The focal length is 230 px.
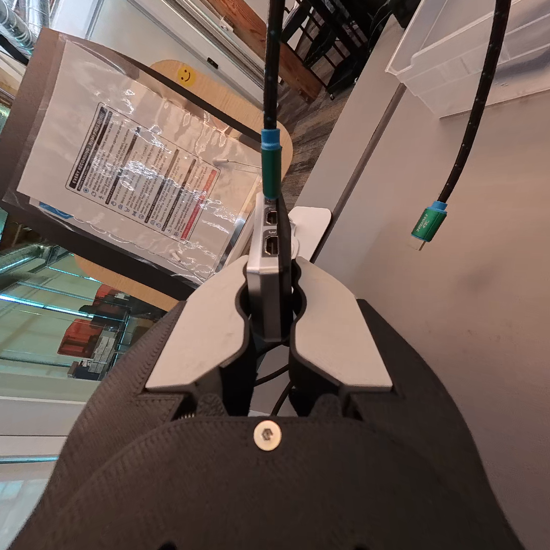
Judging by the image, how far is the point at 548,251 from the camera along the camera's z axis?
181 millimetres

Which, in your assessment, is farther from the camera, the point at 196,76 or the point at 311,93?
the point at 311,93

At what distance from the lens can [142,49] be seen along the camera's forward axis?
2935 mm

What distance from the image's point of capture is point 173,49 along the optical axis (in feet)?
10.02

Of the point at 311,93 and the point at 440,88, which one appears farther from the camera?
the point at 311,93

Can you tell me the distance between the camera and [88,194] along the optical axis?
330 millimetres

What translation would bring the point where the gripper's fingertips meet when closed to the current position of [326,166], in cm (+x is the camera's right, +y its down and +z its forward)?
(11.3, -22.9, 36.0)

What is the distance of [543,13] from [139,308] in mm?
3717

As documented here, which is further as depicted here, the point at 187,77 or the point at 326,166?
the point at 326,166

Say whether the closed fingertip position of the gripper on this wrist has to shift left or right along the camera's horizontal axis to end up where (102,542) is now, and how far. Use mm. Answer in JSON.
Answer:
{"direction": "left", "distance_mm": 27}

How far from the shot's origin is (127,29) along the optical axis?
282.9 cm

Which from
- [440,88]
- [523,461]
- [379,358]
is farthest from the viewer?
[440,88]

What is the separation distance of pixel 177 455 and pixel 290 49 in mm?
3275

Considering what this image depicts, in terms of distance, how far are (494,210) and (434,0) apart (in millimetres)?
254

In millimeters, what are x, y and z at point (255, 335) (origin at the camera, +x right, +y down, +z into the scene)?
(-8, 26, 101)

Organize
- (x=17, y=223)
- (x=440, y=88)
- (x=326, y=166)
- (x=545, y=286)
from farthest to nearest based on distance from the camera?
(x=17, y=223) > (x=326, y=166) > (x=440, y=88) > (x=545, y=286)

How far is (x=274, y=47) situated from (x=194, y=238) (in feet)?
0.96

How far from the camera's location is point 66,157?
0.32m

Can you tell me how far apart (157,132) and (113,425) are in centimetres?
38.5

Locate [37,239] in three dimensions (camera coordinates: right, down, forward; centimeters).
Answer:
(-498.9, -74.8, 483.9)

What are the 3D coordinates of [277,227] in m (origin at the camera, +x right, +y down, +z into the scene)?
(0.001, -0.023, 0.110)

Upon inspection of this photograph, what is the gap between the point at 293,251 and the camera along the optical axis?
471mm

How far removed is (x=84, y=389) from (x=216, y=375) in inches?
144.48

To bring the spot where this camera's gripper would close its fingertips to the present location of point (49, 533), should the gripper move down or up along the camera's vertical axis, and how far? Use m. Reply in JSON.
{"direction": "down", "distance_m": 0.050}

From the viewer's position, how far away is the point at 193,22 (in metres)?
3.40

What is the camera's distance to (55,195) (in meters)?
0.32

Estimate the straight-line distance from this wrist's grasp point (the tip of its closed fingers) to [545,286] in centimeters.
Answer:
21.0
